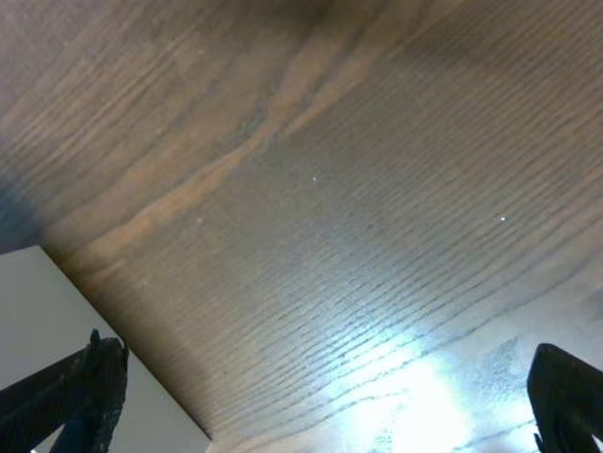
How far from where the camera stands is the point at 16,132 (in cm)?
28.7

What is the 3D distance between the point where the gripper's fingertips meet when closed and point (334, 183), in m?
0.165

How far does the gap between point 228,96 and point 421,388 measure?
22.1 centimetres

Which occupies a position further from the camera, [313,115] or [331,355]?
[331,355]

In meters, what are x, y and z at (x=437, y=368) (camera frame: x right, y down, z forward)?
(0.087, 0.090, 0.254)

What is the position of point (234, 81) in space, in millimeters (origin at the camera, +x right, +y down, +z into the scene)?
(-40, -88, 249)

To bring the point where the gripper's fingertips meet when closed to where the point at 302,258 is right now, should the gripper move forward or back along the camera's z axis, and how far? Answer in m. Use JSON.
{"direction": "forward", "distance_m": 0.165}

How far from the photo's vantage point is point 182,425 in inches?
11.51

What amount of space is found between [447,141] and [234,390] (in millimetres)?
217

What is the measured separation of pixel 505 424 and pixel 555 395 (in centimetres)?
20.7

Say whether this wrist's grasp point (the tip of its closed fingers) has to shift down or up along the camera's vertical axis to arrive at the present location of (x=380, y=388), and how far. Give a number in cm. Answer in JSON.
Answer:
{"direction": "down", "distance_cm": 7.1}

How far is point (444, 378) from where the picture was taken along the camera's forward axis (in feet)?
0.833

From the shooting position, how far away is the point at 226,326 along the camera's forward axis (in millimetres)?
279

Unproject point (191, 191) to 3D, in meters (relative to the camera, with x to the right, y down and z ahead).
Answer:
(-0.070, -0.022, 0.267)

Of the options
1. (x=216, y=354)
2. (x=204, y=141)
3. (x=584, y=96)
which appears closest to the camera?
(x=584, y=96)

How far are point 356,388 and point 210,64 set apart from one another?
0.738 feet

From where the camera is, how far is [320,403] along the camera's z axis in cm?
27.5

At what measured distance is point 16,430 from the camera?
0.217 ft

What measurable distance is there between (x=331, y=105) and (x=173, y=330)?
0.185 meters

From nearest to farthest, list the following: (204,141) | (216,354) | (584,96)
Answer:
(584,96), (204,141), (216,354)

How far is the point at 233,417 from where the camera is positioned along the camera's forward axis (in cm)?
29.1

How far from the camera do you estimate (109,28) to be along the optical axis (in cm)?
26.0

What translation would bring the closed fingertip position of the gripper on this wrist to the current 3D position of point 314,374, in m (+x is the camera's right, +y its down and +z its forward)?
(0.003, 0.064, 0.177)

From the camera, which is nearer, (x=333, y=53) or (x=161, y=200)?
(x=333, y=53)

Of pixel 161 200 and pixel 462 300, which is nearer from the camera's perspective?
pixel 462 300

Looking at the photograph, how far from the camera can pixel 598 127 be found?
0.692 feet
